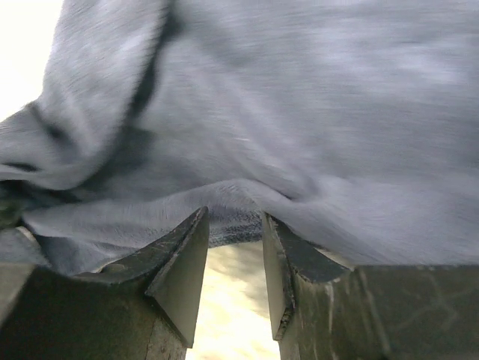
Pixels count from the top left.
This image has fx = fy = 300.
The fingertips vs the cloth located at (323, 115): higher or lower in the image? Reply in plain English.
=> The fingertips are lower in the image.
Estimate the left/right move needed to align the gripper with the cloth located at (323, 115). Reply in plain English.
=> To line the gripper up with the cloth located at (323, 115), it needs to move 4.0 centimetres to the right.
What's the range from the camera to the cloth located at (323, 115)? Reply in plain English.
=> The distance from the camera to the cloth located at (323, 115) is 13.2 centimetres.
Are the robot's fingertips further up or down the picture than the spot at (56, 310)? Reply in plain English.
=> The robot's fingertips are further up in the picture.
